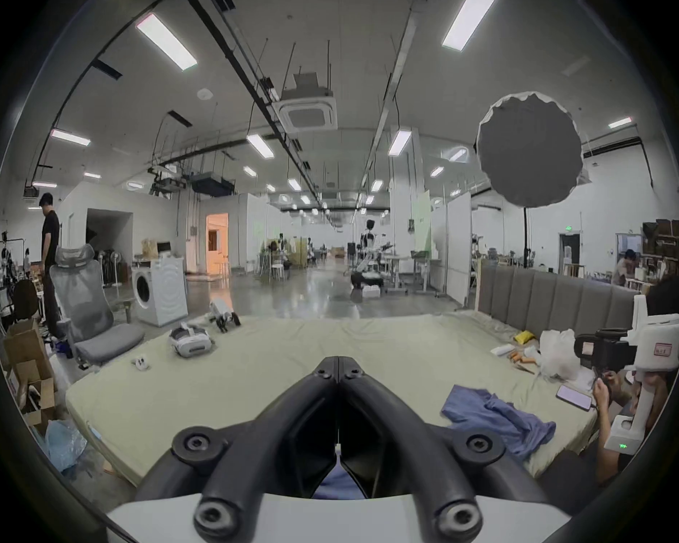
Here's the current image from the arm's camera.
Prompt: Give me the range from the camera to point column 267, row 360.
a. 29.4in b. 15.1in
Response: a

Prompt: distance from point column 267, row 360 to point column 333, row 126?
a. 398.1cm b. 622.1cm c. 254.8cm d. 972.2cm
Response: a

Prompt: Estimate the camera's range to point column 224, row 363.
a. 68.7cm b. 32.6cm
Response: a

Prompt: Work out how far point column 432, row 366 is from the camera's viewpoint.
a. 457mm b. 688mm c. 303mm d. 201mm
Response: b

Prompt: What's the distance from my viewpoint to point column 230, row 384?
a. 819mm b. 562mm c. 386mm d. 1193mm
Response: b

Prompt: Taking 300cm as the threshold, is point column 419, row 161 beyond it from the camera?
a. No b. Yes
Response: b

